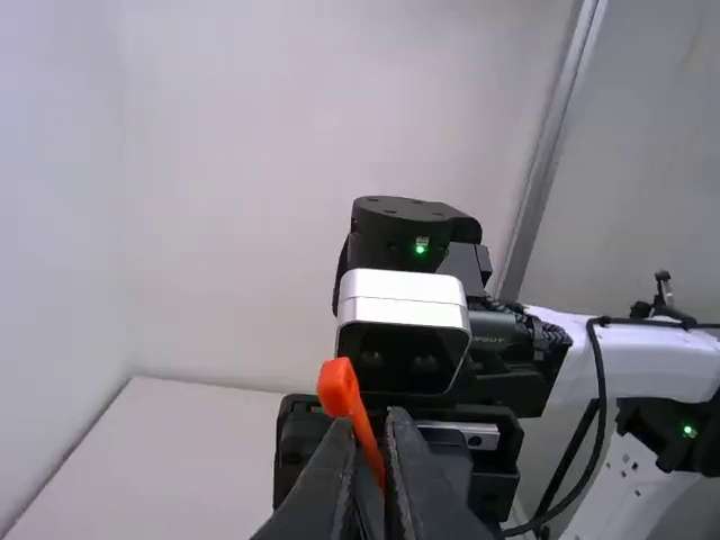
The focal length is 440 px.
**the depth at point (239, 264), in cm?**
91.1 cm or so.

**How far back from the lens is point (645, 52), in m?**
Estimated at 0.780 m.

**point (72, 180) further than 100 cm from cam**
No

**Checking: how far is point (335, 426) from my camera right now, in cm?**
8.6 cm from the camera.

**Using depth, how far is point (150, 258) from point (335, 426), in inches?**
roughly 36.4 in

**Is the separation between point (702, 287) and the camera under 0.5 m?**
No

